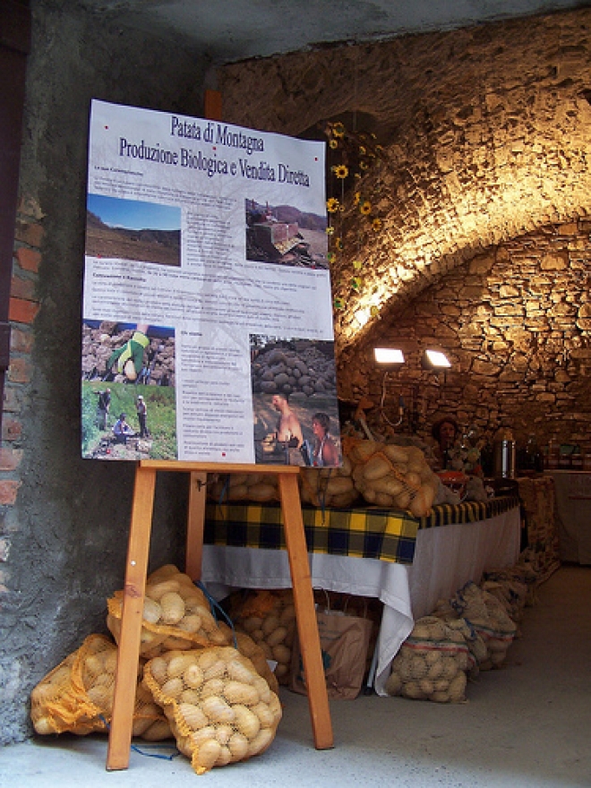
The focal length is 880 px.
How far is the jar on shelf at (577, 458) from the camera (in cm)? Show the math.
Edge pixels: (577, 445), (577, 470)
True size ≈ 23.8 cm
Size in the image = 470 − 445 = 25 px
Distance = focal length × true size ÷ size in the image = 880 × 23.8 ÷ 25 = 837.8 cm
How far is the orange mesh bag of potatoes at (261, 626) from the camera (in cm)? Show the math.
Edge pixels: (280, 590), (280, 684)
True size ≈ 38.0 cm
Size in the image = 684 − 590 = 94 px
Distance = focal length × true size ÷ size in the image = 880 × 38.0 ÷ 94 = 355.7 cm
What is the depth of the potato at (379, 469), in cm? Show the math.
Edge pixels: (364, 478), (386, 458)
True size ≈ 12.0 cm
Size in the image = √((386 − 364)² + (478 − 458)²) = 30 px
Distance = focal length × true size ÷ size in the image = 880 × 12.0 ÷ 30 = 352.0 cm
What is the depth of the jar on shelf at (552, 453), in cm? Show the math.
Edge pixels: (552, 439), (551, 470)
True size ≈ 29.8 cm
Size in the image = √((552 − 551)² + (470 − 439)²) = 31 px
Distance = focal length × true size ÷ size in the image = 880 × 29.8 ÷ 31 = 845.9 cm
